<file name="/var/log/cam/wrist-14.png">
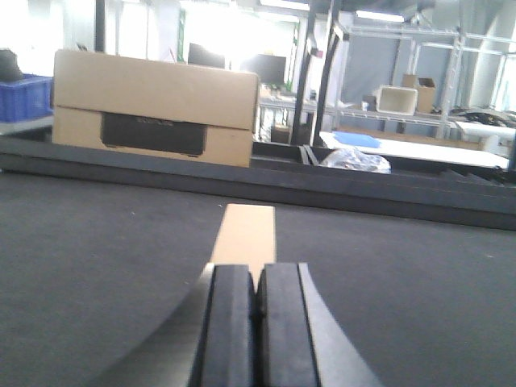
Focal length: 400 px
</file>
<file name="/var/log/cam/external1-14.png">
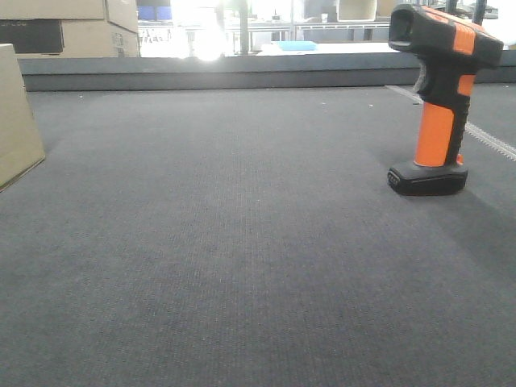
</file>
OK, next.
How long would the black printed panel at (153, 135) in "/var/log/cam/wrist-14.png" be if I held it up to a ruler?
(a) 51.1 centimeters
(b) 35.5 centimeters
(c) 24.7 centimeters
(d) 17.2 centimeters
(c) 24.7 centimeters
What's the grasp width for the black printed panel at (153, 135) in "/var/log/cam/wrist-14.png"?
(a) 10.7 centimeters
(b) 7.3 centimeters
(b) 7.3 centimeters
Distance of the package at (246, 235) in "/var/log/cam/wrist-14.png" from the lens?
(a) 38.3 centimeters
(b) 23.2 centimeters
(a) 38.3 centimeters
